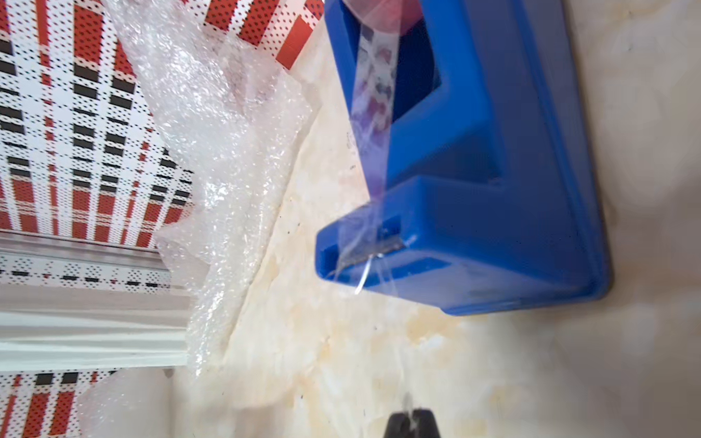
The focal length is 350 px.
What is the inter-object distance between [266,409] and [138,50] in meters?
0.354

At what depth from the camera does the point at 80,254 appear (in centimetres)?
82.0

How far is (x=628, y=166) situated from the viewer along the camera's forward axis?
90 mm

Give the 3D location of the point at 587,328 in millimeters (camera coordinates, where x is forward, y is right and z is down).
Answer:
(92, 71, 30)

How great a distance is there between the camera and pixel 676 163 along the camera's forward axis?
0.080 m

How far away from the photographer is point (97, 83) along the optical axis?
19.42 inches

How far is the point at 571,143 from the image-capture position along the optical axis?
3.45 inches

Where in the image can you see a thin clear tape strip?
(408, 404)

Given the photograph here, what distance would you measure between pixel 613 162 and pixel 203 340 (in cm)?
39.3

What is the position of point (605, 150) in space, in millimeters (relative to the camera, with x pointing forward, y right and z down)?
(96, 77, -20)

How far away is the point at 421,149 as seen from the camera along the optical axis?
3.70 inches

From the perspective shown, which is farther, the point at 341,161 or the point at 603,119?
the point at 341,161

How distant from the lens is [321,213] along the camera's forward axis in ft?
0.876

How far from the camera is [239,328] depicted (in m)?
0.385

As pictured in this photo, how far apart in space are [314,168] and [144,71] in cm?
24.1

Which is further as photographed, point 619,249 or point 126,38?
point 126,38

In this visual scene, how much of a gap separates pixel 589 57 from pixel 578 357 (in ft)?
0.295

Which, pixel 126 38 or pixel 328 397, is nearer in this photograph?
pixel 328 397
